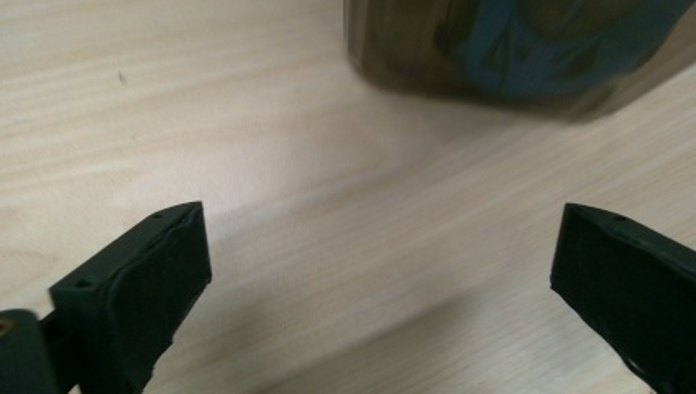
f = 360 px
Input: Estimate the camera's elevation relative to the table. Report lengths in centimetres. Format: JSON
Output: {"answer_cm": 12}
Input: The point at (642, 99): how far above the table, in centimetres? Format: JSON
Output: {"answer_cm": 0}
